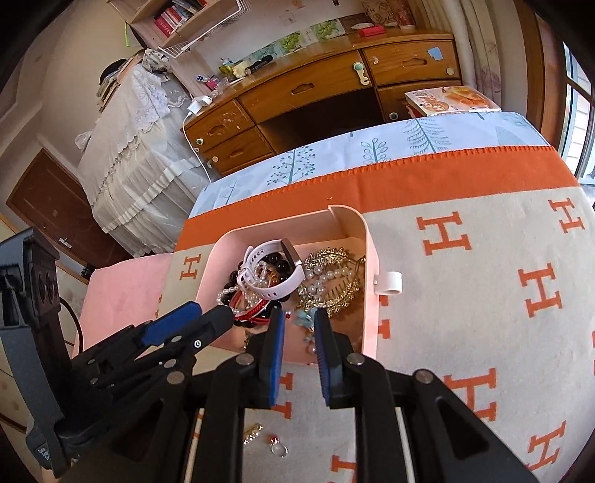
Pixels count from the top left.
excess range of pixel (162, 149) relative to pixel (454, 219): 705 mm
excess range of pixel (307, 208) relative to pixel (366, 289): 132 mm
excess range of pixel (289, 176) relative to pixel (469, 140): 122 mm
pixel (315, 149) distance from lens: 340 mm
